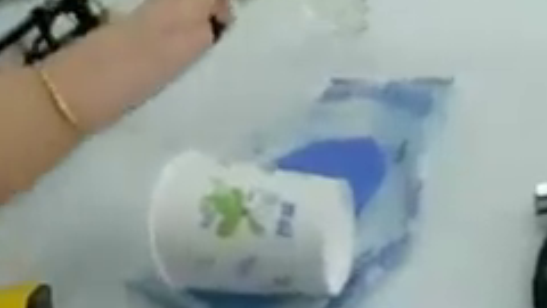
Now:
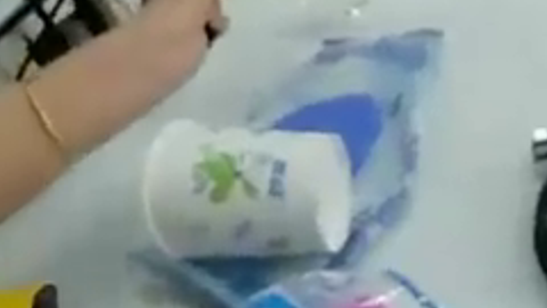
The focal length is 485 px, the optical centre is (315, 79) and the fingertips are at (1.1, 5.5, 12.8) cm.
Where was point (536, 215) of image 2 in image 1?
[536, 267]
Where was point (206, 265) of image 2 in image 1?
[207, 299]
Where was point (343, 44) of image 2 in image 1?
[351, 85]
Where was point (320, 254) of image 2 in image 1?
[321, 295]
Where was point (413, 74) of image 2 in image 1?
[420, 120]
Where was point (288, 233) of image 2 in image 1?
[292, 272]
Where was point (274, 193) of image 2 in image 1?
[282, 234]
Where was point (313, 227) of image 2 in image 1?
[317, 267]
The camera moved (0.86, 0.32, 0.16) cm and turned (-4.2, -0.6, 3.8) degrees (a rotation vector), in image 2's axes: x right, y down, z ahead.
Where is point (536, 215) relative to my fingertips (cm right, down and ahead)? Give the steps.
Same point in image 1: (536, 267)
Lens distortion: too large to triangulate
Depth by eye ≈ 18.3 cm
Right of the camera ≈ 9.3 cm
Down from the camera ≈ 5.7 cm
From the fingertips = (right, down, depth) − fingertips = (9.3, 5.7, 18.3) − (1.1, 5.5, 12.8) = (8.2, 0.2, 5.5) cm
Between the fingers? no
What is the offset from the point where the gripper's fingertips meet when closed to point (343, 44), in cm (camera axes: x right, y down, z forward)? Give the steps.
Same point in image 1: (351, 85)
Lens distortion: small
With the camera's turn undone = (351, 85) rotated by (4.2, 0.6, -3.8) degrees = (355, 47)
Disparity in x = 355 − 343 = 12 px
Pixels from centre = 355 − 315 = 40 px
Depth = (focal length × move right − pixels from centre × move ahead) ÷ disparity = (485 × 0.86 − 40 × 0.16) ÷ 12 = (417.1 − 6.4) ÷ 12 = 410.7 ÷ 12 = 34.2 cm
Right of the camera = (x − centre x) × depth ÷ focal length = (343 − 315) × 34.2 ÷ 485 = 2.0 cm
Down from the camera = (y − centre y) × depth ÷ focal length = (44 − 79) × 34.2 ÷ 485 = -2.5 cm
From the fingertips = (right, down, depth) − fingertips = (2.0, -2.5, 34.2) − (1.1, 5.5, 12.8) = (0.9, -8.0, 21.4) cm
Between the fingers? no
